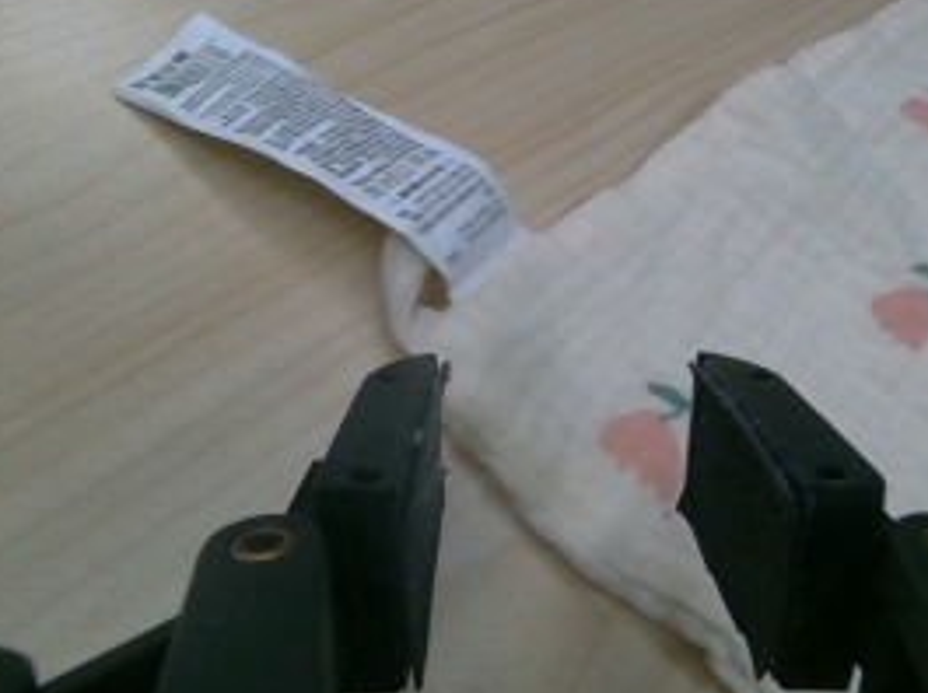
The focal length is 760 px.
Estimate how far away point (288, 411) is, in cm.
13.1
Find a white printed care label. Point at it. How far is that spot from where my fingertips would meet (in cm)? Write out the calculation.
Where the fingertips would meet: pixel (558, 418), depth: about 11.4 cm
White printed care label: pixel (218, 82), depth: about 16.5 cm
Ahead = object depth - fingertip depth = 16.5 - 11.4 = 5.1 cm
Right of the fingertips: about -7.0 cm
Down from the fingertips: about -7.0 cm
Distance = sqrt(ahead^2 + right^2 + down^2) = sqrt(5.1^2 + (-7.0)^2 + (-7.0)^2) = 11.1 cm
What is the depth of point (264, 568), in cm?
6.3
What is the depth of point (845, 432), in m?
0.155
